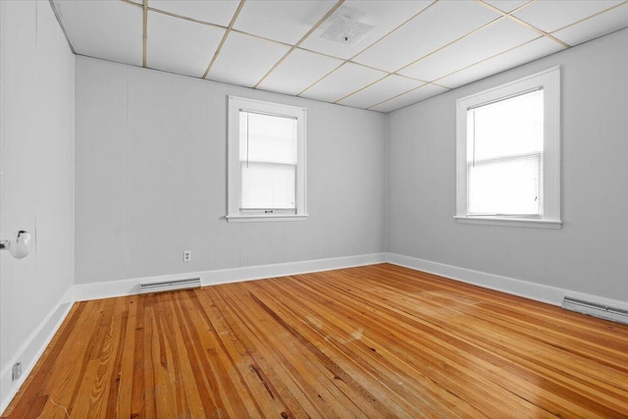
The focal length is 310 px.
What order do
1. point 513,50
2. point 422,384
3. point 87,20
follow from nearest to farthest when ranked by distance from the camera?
point 422,384
point 87,20
point 513,50

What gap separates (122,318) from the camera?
2799 millimetres

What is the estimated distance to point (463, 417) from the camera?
150 cm

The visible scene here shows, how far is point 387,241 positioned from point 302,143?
235 centimetres

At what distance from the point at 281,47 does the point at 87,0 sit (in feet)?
5.35

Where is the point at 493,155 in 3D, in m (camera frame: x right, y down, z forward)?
(2.26, -0.68, 3.89)

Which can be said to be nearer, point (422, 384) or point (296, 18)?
point (422, 384)

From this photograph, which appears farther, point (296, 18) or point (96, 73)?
point (96, 73)

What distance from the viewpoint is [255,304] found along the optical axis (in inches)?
126

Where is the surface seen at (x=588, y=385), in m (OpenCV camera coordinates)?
(1.59, 1.02, 1.78)

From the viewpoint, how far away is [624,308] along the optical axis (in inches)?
109

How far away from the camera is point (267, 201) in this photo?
175 inches

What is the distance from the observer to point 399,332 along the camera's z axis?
2518 mm

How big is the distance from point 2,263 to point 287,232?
128 inches

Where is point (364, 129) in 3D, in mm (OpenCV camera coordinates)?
(881, -1403, 5371)

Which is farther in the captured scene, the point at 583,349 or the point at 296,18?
the point at 296,18

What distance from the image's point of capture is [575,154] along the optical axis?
123 inches

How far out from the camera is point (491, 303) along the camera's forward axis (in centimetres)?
325

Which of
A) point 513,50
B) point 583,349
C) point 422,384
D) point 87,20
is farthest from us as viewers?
point 513,50

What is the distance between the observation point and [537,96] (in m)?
3.46

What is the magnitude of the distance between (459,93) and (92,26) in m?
4.30

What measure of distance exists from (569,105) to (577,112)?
0.11 metres

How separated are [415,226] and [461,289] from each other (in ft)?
4.69
